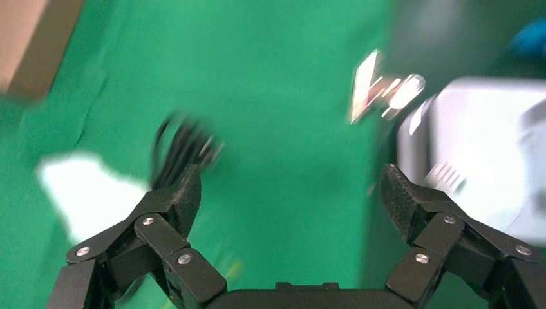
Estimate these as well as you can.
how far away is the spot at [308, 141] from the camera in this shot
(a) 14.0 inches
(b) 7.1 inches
(a) 14.0 inches
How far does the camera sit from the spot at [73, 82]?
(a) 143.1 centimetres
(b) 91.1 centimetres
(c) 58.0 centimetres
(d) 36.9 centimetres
(d) 36.9 centimetres
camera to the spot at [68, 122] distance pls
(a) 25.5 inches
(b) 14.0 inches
(b) 14.0 inches
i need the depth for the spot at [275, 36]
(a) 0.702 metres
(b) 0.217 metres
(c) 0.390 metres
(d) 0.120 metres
(c) 0.390 metres
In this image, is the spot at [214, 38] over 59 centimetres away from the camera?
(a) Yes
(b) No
(b) No
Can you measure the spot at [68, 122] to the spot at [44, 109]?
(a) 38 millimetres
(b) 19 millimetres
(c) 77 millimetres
(a) 38 millimetres
